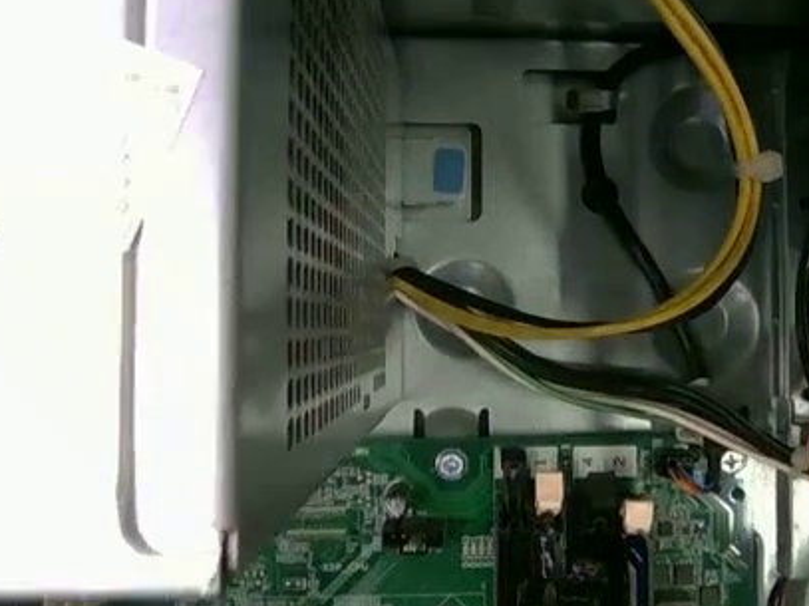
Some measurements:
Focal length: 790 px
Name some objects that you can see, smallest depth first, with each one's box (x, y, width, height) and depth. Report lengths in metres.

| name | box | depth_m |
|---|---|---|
| black cable | [392, 266, 202, 62] | 0.185 |
| black cable | [580, 113, 130, 266] | 0.214 |
| black cable | [598, 34, 86, 57] | 0.216 |

